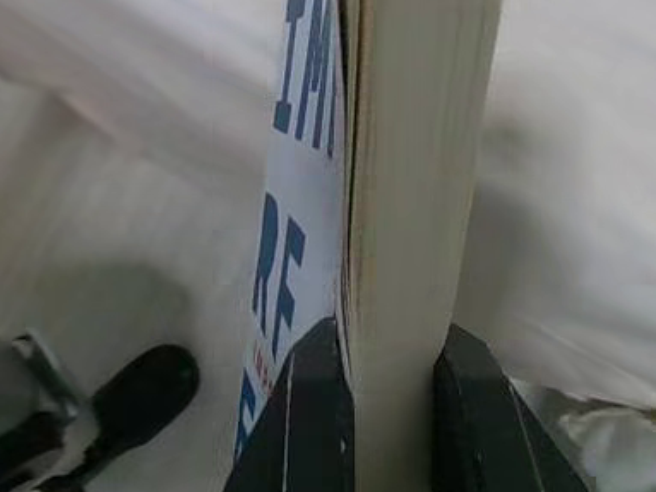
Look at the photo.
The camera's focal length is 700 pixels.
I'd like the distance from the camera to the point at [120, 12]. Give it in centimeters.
Around 23.6 centimeters

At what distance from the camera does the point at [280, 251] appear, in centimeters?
Around 16.7 centimeters

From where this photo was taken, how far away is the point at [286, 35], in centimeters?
Around 19.5 centimeters

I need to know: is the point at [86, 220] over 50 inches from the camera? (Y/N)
N

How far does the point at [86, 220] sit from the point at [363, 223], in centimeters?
Around 65.2 centimeters

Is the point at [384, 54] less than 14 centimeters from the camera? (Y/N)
Y

